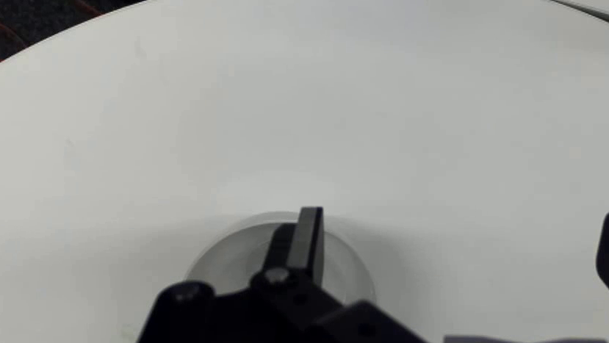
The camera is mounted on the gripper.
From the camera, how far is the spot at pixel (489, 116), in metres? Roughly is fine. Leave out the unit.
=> 0.42
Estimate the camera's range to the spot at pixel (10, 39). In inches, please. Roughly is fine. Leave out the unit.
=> 44
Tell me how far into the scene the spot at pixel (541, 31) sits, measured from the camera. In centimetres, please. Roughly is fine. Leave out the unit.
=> 41
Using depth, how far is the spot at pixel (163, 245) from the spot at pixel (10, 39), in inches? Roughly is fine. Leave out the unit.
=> 35
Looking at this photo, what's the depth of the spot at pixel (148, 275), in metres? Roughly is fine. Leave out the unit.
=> 0.46
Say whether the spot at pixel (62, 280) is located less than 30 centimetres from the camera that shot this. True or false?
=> false
